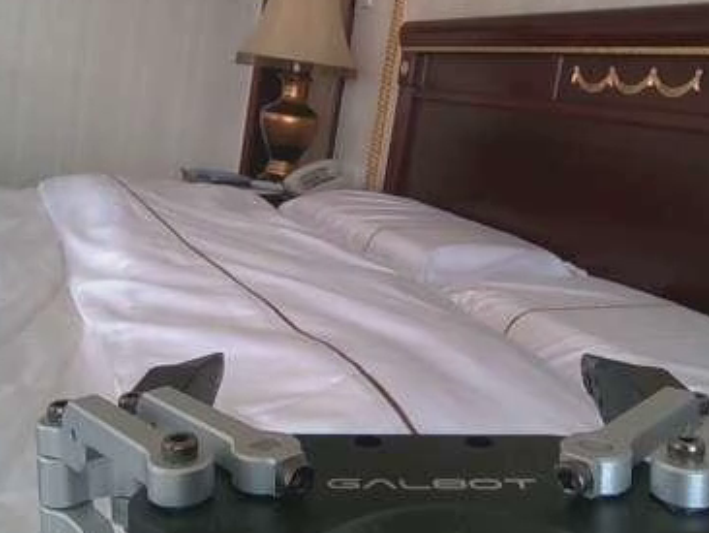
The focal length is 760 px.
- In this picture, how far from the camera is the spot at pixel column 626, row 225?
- ~4.9 ft.
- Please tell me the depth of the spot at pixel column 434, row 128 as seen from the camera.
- ~7.0 ft.
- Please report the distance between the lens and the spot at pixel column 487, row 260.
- ~4.9 ft.
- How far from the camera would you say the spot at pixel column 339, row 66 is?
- ~8.4 ft.
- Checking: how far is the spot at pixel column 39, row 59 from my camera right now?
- ~11.3 ft.
